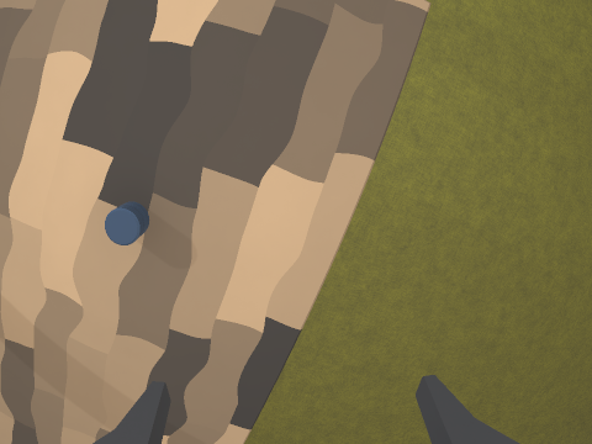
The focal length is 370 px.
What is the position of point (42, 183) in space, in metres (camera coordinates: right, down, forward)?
(-0.209, -0.033, 0.253)

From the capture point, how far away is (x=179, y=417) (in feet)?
1.048

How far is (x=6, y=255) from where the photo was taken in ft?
0.863

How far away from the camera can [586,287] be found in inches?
53.36

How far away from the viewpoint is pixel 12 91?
23.0cm

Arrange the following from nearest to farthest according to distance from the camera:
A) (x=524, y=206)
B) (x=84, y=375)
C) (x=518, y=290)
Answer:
(x=84, y=375) < (x=524, y=206) < (x=518, y=290)

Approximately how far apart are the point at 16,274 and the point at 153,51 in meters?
0.235

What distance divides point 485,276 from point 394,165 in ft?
1.891

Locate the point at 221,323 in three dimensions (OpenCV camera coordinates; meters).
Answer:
(-0.062, 0.086, 0.297)

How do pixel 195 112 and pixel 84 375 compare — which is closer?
pixel 195 112

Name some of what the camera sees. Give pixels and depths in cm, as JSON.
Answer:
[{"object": "cylinder", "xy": [126, 223], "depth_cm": 24.2}]

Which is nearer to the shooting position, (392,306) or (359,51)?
(359,51)

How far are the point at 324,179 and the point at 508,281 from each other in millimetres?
1329

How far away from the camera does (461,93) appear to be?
1.090 meters

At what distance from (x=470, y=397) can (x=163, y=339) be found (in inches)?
63.29

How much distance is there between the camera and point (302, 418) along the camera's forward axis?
1.344m

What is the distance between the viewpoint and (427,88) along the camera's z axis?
1077 mm

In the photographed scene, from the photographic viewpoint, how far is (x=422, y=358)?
1.324m
